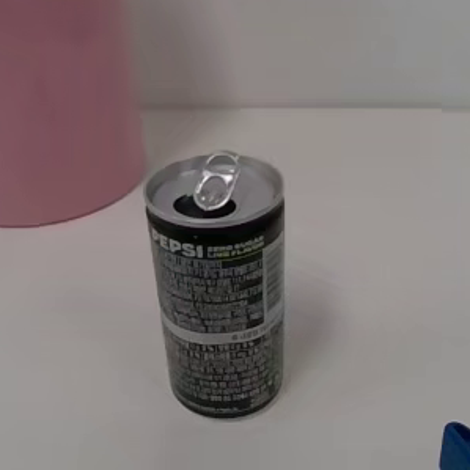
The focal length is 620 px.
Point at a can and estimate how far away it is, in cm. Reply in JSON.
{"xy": [217, 293], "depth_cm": 22.5}
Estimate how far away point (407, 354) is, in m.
0.290
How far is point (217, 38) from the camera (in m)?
0.510
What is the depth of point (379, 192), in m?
0.413
